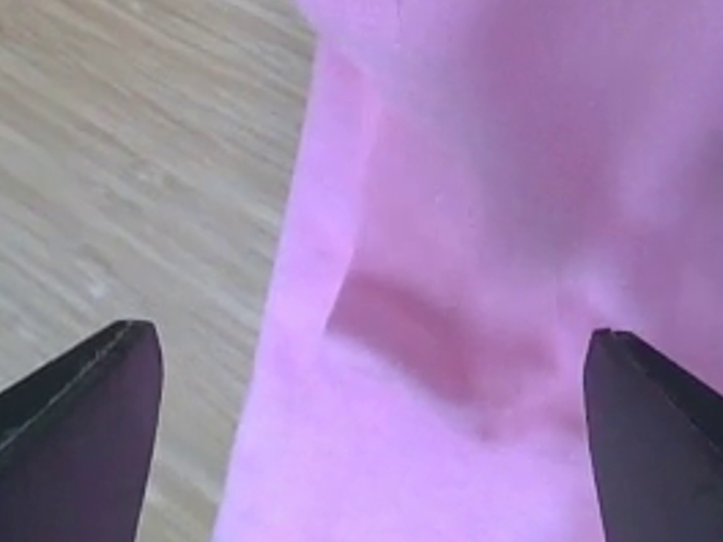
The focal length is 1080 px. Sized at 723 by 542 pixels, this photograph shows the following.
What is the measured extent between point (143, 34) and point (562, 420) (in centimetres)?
12.0

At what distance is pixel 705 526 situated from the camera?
93mm

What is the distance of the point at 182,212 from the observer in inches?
9.23

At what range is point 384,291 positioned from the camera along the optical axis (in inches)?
7.87

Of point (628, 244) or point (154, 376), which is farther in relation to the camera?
point (628, 244)

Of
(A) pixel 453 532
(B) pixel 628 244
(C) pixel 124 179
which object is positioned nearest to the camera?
(B) pixel 628 244

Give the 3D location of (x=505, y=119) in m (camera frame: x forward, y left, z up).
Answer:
(0.187, -0.025, 0.027)

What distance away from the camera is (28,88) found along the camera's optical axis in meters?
0.253

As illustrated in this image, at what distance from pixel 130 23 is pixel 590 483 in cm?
13.5

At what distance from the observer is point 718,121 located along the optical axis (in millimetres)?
167

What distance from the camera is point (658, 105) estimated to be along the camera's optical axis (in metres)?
0.172

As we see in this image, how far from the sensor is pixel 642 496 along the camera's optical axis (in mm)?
115

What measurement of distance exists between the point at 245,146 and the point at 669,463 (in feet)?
0.444

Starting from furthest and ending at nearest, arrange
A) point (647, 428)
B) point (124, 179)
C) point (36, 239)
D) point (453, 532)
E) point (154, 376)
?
point (36, 239), point (124, 179), point (453, 532), point (154, 376), point (647, 428)

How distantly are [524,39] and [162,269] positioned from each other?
101 millimetres

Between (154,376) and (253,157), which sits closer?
(154,376)

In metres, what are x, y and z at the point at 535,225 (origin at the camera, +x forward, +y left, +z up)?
(0.189, -0.031, 0.008)

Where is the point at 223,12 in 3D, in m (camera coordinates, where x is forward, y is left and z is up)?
(0.217, 0.028, 0.053)

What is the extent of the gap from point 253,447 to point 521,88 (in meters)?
0.097

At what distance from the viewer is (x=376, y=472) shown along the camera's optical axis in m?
0.211

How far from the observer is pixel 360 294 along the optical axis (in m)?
0.202

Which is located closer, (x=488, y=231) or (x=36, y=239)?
(x=488, y=231)

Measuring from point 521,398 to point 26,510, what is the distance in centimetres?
10.9
